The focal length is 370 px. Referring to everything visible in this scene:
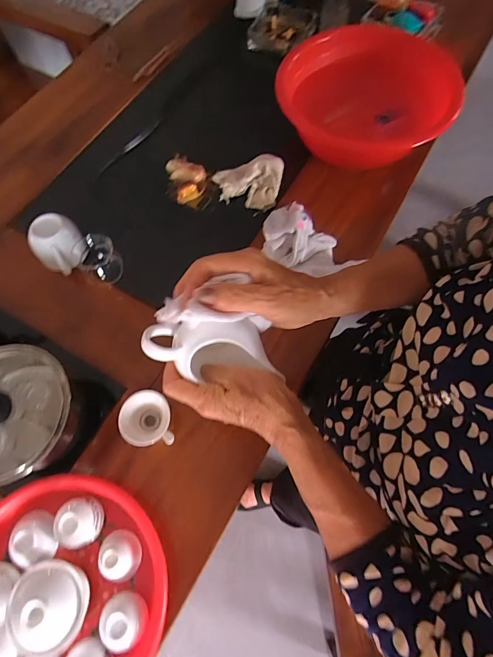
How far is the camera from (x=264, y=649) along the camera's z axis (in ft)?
3.333

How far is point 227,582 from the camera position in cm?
101.7

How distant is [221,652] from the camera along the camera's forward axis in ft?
3.277

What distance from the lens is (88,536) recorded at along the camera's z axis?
449 mm

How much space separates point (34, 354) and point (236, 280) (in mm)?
324

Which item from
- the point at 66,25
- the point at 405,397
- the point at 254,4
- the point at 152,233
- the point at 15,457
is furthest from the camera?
the point at 66,25

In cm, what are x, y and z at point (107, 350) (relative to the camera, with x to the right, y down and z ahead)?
(-21.9, 3.4, 57.8)

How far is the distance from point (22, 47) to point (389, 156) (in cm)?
124.4

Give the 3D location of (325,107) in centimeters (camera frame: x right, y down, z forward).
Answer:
(14.6, -40.8, 67.6)

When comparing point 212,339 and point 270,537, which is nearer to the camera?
point 212,339

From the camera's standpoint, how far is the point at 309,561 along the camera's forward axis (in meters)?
1.001

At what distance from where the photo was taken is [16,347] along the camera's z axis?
0.474m

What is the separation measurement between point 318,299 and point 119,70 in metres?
0.792

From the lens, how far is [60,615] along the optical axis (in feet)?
1.289

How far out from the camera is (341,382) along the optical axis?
0.418 m

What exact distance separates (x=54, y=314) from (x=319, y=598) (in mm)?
1003

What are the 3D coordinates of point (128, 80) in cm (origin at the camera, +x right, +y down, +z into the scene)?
(-26.0, -54.6, 80.7)

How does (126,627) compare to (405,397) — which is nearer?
(405,397)

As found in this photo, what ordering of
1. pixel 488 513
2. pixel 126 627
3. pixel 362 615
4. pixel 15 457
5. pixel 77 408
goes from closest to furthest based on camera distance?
1. pixel 488 513
2. pixel 362 615
3. pixel 126 627
4. pixel 15 457
5. pixel 77 408

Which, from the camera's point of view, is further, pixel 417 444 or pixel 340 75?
pixel 340 75

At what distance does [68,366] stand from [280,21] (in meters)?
0.877

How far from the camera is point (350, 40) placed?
2.227 ft

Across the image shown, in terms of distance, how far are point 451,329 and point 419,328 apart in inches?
1.21
